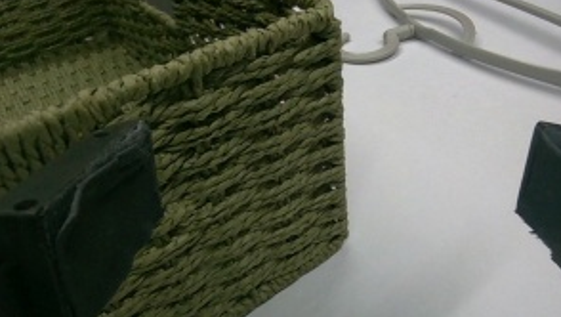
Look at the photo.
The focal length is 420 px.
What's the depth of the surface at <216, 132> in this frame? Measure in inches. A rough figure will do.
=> 5 in.
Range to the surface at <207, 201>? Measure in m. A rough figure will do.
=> 0.14 m.
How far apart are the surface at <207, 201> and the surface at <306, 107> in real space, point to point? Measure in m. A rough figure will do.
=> 0.05 m.
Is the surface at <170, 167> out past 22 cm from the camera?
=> No.
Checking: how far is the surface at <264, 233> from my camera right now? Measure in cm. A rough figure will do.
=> 17 cm.
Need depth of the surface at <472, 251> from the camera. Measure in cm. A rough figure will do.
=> 19 cm.
